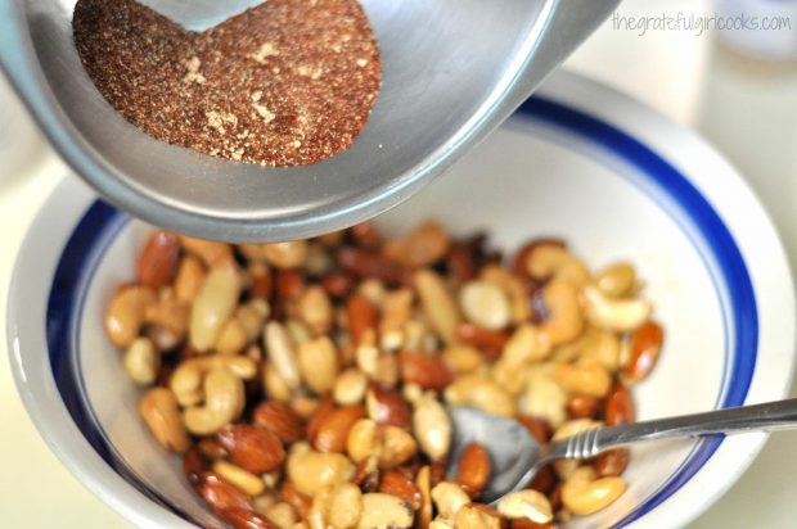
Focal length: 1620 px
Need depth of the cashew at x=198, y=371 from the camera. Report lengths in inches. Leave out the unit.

18.6

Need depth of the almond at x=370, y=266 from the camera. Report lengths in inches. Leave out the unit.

20.3

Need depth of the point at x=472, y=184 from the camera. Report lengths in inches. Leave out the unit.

20.6

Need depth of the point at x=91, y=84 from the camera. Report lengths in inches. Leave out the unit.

17.0

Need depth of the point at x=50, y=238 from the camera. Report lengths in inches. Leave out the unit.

18.0

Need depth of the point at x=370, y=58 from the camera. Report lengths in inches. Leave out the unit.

17.9

